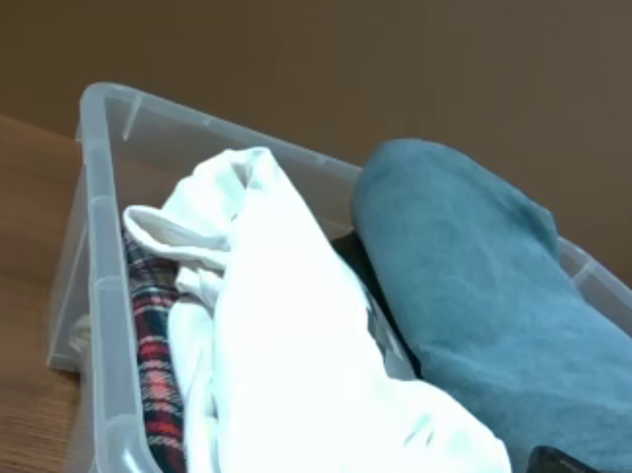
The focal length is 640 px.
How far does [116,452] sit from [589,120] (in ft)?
2.12

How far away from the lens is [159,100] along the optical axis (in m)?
0.35

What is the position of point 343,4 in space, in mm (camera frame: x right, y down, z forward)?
(21, -202, 569)

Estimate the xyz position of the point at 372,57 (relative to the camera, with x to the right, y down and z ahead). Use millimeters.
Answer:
(49, -164, 601)

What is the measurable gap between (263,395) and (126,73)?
43.8 centimetres

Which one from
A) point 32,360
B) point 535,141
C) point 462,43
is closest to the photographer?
point 32,360

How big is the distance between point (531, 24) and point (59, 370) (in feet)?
1.68

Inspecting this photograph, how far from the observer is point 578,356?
0.35 metres

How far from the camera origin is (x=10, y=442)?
27.3 centimetres

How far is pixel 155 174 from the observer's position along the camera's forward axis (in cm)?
35.8

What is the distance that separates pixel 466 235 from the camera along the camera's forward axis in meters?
0.35

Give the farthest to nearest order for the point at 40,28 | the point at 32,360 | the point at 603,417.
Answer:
the point at 40,28, the point at 32,360, the point at 603,417

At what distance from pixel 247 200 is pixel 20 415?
15.2 centimetres

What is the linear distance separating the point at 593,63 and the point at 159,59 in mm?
409

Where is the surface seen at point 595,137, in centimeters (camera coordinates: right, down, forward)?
(27.8, -10.0, 69.4)

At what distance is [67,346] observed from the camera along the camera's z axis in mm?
316

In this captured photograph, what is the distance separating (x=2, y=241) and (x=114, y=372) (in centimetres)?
27.9

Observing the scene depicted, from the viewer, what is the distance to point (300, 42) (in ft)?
1.90

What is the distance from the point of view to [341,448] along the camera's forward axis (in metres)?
0.20

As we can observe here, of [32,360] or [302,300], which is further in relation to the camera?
[32,360]

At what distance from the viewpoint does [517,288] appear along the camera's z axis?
37.9 centimetres

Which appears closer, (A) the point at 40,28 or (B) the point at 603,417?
(B) the point at 603,417

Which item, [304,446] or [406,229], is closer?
[304,446]
